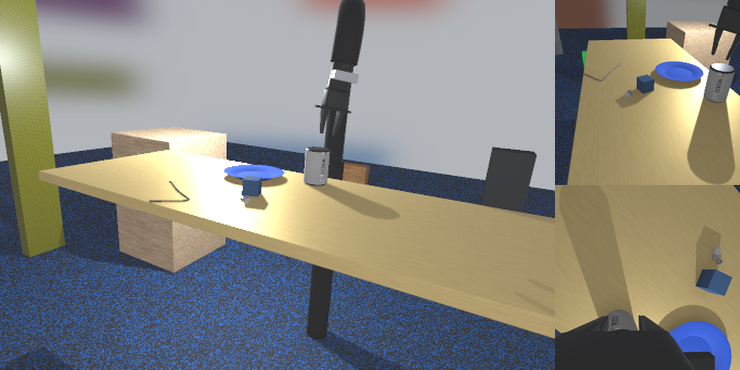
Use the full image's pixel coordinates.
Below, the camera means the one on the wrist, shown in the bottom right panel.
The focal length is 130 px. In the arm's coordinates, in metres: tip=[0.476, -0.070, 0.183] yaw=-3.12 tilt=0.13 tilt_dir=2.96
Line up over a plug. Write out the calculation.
Plug: at (716, 253)
Going straight down, the gripper lands at: (618, 294)
Error right in the image ≈ 0.236 m
Error up in the image ≈ 0.093 m
Image right, in the arm's axes = (cos(yaw), sin(yaw)) = (cos(-3.12), sin(-3.12)) = (-1.000, -0.022)
Image up, in the arm's axes = (-sin(yaw), cos(yaw)) = (0.022, -1.000)
Move = error right × image right + error up × image up = 0.236 × (-1.000, -0.022) + 0.093 × (0.022, -1.000) = (-0.234, -0.098) m
New position = tip + move = (0.476, -0.070) + (-0.234, -0.098) = (0.242, -0.168) m
Distance to move = √((-0.234)² + (-0.098)²) = 0.254 m
Lined up before the move (within 0.02 m)? 0.254 ≥ 0.02, so no
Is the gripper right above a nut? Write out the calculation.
Nut: at (720, 260)
Going straight down, the gripper lands at: (618, 294)
Error right in the image ≈ 0.253 m
Error up in the image ≈ 0.076 m
Image right, in the arm's axes = (cos(yaw), sin(yaw)) = (cos(-3.12), sin(-3.12)) = (-1.000, -0.022)
Image up, in the arm's axes = (-sin(yaw), cos(yaw)) = (0.022, -1.000)
Move = error right × image right + error up × image up = 0.253 × (-1.000, -0.022) + 0.076 × (0.022, -1.000) = (-0.251, -0.082) m
New position = tip + move = (0.476, -0.070) + (-0.251, -0.082) = (0.225, -0.152) m
Distance to move = √((-0.251)² + (-0.082)²) = 0.264 m
Lined up (within 0.02 m)? 0.264 ≥ 0.02, so no
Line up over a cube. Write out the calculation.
Cube: at (713, 282)
Going straight down, the gripper lands at: (618, 294)
Error right in the image ≈ 0.202 m
Error up in the image ≈ 0.028 m
Image right, in the arm's axes = (cos(yaw), sin(yaw)) = (cos(-3.12), sin(-3.12)) = (-1.000, -0.022)
Image up, in the arm's axes = (-sin(yaw), cos(yaw)) = (0.022, -1.000)
Move = error right × image right + error up × image up = 0.202 × (-1.000, -0.022) + 0.028 × (0.022, -1.000) = (-0.201, -0.032) m
New position = tip + move = (0.476, -0.070) + (-0.201, -0.032) = (0.275, -0.102) m
Distance to move = √((-0.201)² + (-0.032)²) = 0.204 m
Lined up before the move (within 0.02 m)? 0.204 ≥ 0.02, so no
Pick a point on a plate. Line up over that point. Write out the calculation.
Plate: at (704, 341)
Going straight down, the gripper lands at: (618, 294)
Error right in the image ≈ 0.211 m
Error up in the image ≈ -0.126 m
Image right, in the arm's axes = (cos(yaw), sin(yaw)) = (cos(-3.12), sin(-3.12)) = (-1.000, -0.022)
Image up, in the arm's axes = (-sin(yaw), cos(yaw)) = (0.022, -1.000)
Move = error right × image right + error up × image up = 0.211 × (-1.000, -0.022) + (-0.126) × (0.022, -1.000) = (-0.214, 0.121) m
New position = tip + move = (0.476, -0.070) + (-0.214, 0.121) = (0.262, 0.051) m
Distance to move = √((-0.214)² + 0.121²) = 0.246 m
Lined up before the move (within 0.02 m)? 0.246 ≥ 0.02, so no
